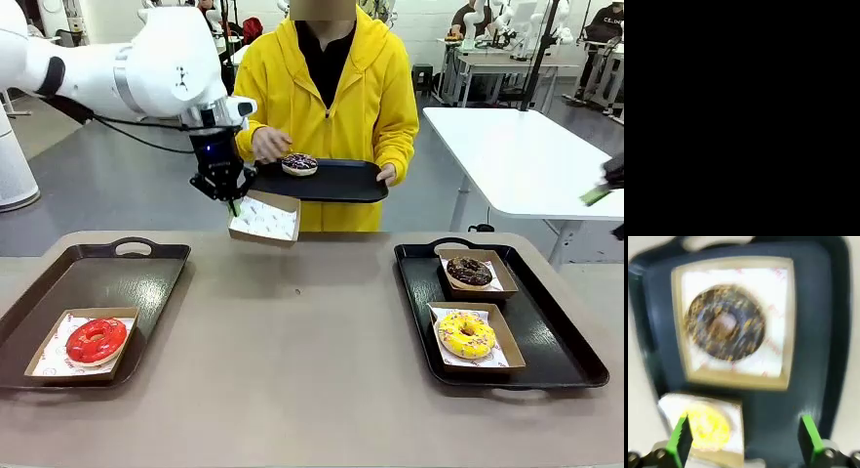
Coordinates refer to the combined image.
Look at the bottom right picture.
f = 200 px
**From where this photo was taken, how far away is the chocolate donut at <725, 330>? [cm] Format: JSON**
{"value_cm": 21.7}

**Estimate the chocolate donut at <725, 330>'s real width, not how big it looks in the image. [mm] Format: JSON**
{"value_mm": 92}

